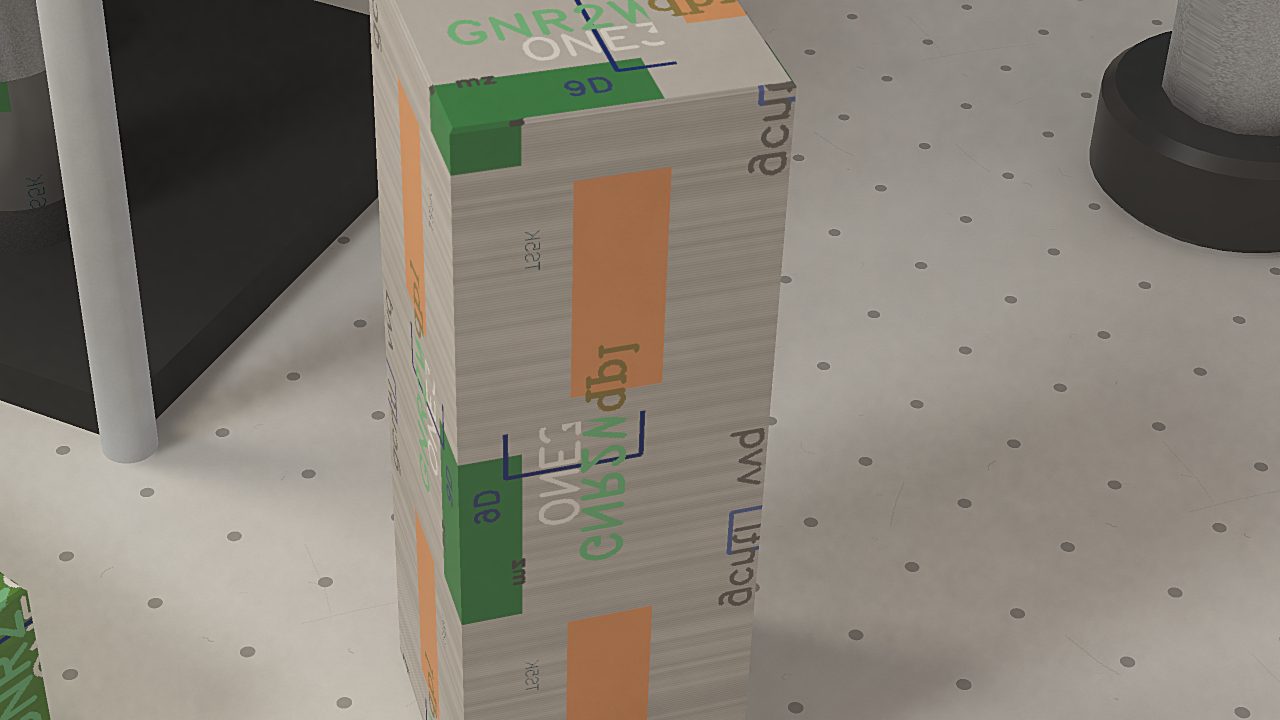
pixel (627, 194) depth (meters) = 0.448
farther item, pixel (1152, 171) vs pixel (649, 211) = pixel (1152, 171)
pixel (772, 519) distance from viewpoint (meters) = 0.651
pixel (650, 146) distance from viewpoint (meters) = 0.443
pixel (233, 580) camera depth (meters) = 0.626
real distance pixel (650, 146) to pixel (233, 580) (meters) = 0.236
